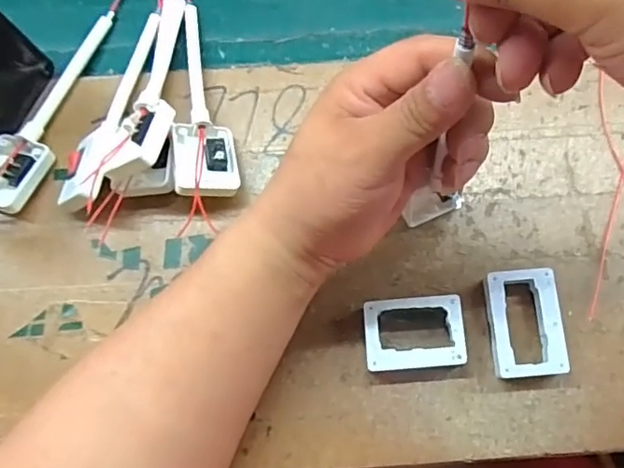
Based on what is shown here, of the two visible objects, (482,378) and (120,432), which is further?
(482,378)

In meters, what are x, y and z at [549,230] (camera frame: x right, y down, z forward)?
(0.150, -0.002, 0.331)

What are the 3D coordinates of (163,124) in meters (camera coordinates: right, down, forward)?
(-0.087, -0.066, 0.341)

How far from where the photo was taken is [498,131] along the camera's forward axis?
1.147 feet

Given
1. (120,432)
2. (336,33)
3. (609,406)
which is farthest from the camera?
(336,33)

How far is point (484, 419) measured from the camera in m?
0.307

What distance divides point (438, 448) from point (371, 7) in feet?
0.987

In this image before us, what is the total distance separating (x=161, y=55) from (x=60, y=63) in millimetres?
74

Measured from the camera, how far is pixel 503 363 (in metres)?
0.300

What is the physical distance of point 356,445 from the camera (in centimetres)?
31.4

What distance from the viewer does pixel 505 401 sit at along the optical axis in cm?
30.8

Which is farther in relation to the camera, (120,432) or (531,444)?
(531,444)

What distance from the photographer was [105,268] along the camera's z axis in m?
0.362

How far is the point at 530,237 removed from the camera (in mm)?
331

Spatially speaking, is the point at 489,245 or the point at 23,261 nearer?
the point at 489,245

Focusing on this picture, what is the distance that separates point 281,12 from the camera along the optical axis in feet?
1.315

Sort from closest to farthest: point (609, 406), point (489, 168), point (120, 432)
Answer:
1. point (120, 432)
2. point (609, 406)
3. point (489, 168)

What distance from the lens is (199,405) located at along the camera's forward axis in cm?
26.8

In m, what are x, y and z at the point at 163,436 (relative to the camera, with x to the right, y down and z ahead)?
(-0.065, 0.091, 0.262)

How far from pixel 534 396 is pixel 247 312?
0.568 ft

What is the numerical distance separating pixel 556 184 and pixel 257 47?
0.227 metres

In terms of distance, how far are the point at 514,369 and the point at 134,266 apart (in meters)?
0.237

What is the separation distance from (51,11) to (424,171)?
301mm
